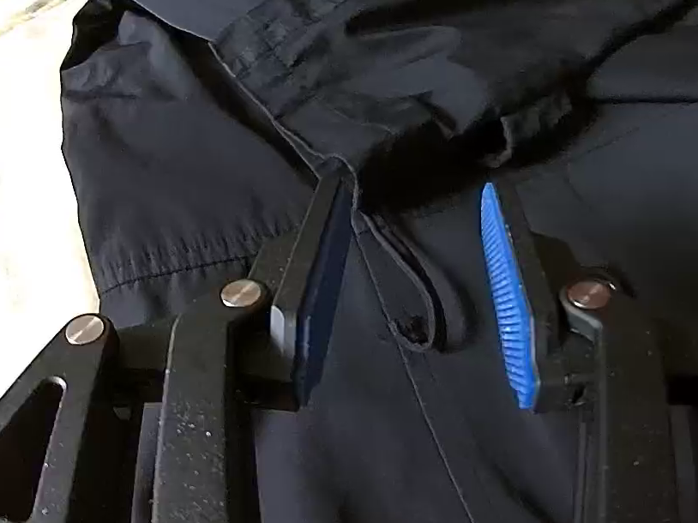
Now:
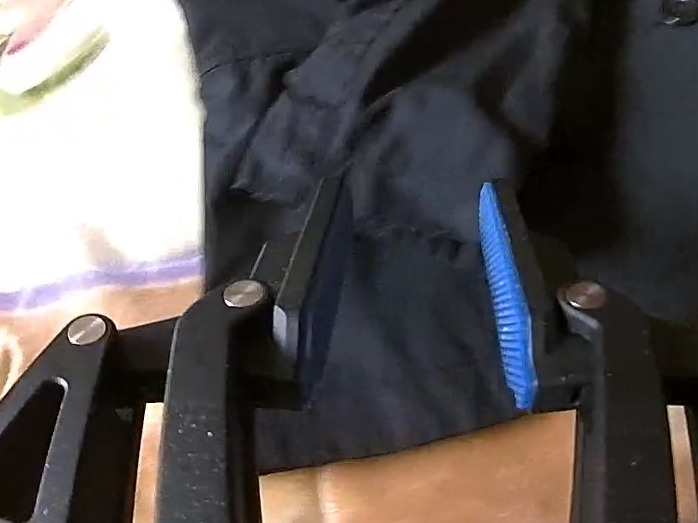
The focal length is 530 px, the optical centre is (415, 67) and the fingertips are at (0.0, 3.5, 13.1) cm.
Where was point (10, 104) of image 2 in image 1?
out of view
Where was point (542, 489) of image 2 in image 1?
out of view
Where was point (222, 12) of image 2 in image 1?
[126, 183]
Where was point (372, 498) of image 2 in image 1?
out of view
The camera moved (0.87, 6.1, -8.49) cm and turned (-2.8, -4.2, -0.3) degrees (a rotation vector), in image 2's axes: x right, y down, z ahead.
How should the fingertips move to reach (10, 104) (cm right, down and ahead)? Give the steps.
In image 1: out of view, so can't triangulate
Depth ~ 24.1 cm
Right of the camera ~ -23.5 cm
Down from the camera ~ 2.1 cm
Offset = (right, down, depth) - fingertips = (-23.5, 2.1, 24.1) - (0.0, 3.5, 13.1) = (-23.5, -1.4, 11.0) cm
Would the fingertips close on that exact spot? no
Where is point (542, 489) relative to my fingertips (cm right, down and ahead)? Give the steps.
In image 1: out of view, so can't triangulate
Depth ~ 11.3 cm
Right of the camera ~ 3.7 cm
Down from the camera ~ 12.2 cm
Offset = (right, down, depth) - fingertips = (3.7, 12.2, 11.3) - (0.0, 3.5, 13.1) = (3.7, 8.7, -1.8) cm
Would the fingertips close on that exact spot? no
